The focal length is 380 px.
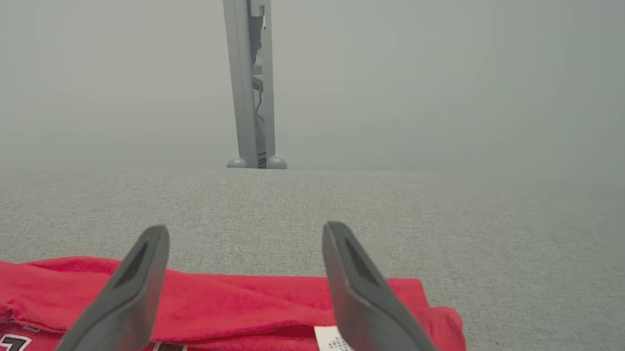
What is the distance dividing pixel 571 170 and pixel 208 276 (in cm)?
66.8

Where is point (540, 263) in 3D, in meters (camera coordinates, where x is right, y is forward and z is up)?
(0.157, 0.295, -0.063)

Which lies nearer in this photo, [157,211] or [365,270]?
[365,270]

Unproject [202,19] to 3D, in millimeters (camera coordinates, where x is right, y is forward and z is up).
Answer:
(-175, 603, 248)

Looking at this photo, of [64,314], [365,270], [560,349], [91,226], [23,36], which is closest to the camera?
[365,270]

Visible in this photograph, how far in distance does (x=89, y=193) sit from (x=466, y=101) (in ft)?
1.85

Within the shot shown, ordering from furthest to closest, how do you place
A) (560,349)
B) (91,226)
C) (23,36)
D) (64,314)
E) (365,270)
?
(23,36), (91,226), (560,349), (64,314), (365,270)

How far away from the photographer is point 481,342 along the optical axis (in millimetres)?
230

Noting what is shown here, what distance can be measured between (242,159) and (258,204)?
39.1 cm

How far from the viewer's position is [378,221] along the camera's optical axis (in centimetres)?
32.9

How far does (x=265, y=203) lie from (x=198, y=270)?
10.4 centimetres

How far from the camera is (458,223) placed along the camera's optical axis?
1.098ft

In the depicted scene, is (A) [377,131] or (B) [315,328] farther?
(A) [377,131]

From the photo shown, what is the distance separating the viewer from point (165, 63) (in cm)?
63.4

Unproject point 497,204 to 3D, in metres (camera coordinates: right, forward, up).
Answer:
(0.158, 0.364, -0.027)

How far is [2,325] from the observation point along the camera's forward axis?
201 mm

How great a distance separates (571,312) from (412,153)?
0.46 meters

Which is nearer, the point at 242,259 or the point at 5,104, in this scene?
the point at 242,259

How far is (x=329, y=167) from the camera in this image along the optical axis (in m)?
0.72

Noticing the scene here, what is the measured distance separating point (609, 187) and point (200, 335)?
0.41 meters

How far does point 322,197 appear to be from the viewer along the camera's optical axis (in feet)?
1.19

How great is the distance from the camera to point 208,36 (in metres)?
0.61

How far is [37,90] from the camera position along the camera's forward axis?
25.76 inches
